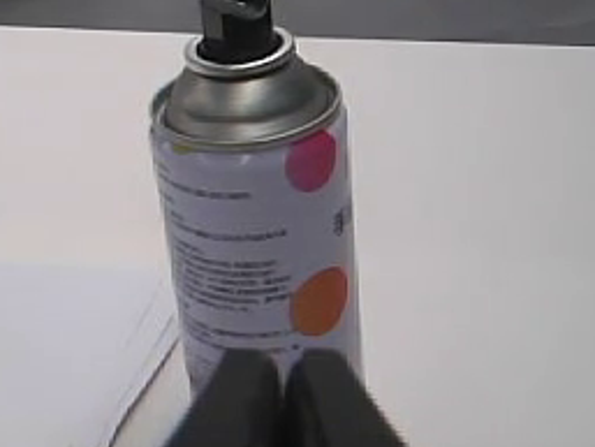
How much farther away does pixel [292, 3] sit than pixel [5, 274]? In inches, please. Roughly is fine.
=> Looks like 20 inches.
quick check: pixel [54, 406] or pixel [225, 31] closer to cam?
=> Should be pixel [225, 31].
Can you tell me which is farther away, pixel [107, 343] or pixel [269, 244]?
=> Pixel [107, 343], it's more distant.
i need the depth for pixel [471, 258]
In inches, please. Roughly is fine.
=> Roughly 19 inches.
